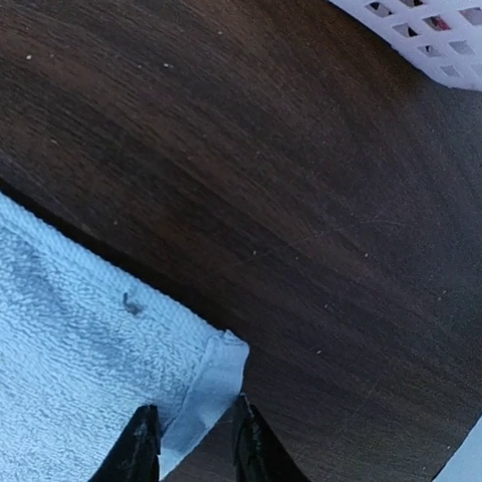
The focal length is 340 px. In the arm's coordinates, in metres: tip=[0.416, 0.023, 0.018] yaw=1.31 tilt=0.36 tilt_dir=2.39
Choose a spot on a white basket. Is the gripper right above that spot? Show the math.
White basket: pixel (453, 39)
Going straight down, the gripper lands at: (195, 415)
Gap right in the picture ≈ 0.069 m
Gap up in the picture ≈ 0.110 m
Picture right, in the arm's axes = (cos(yaw), sin(yaw)) = (cos(1.31), sin(1.31)) = (0.258, 0.966)
Picture up, in the arm's axes = (-sin(yaw), cos(yaw)) = (-0.966, 0.258)
Move = gap right × picture right + gap up × picture up = 0.069 × (0.258, 0.966) + 0.110 × (-0.966, 0.258) = (-0.088, 0.095) m
Target = tip + move = (0.416, 0.023) + (-0.088, 0.095) = (0.328, 0.118) m
Length of the move = √((-0.088)² + 0.095²) = 0.129 m
Lined up (within 0.02 m)? 0.129 ≥ 0.02, so no
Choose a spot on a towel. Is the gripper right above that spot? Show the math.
Towel: pixel (16, 350)
Going straight down, the gripper lands at: (195, 415)
Gap right in the picture ≈ -0.051 m
Gap up in the picture ≈ 0.025 m
Picture right, in the arm's axes = (cos(yaw), sin(yaw)) = (cos(1.31), sin(1.31)) = (0.258, 0.966)
Picture up, in the arm's axes = (-sin(yaw), cos(yaw)) = (-0.966, 0.258)
Move = gap right × picture right + gap up × picture up = -0.051 × (0.258, 0.966) + 0.025 × (-0.966, 0.258) = (-0.037, -0.043) m
Target = tip + move = (0.416, 0.023) + (-0.037, -0.043) = (0.379, -0.020) m
Length of the move = √((-0.037)² + (-0.043)²) = 0.057 m
Lined up (within 0.02 m)? 0.057 ≥ 0.02, so no
